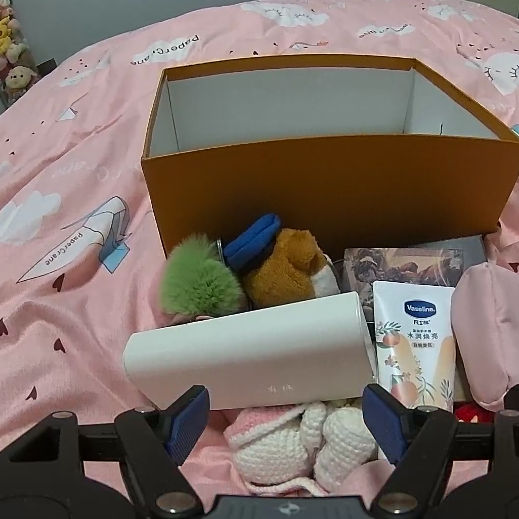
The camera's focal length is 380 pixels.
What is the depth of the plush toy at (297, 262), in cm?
23.9
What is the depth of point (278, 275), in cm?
22.5
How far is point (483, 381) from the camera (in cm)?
18.2
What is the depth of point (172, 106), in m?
0.365
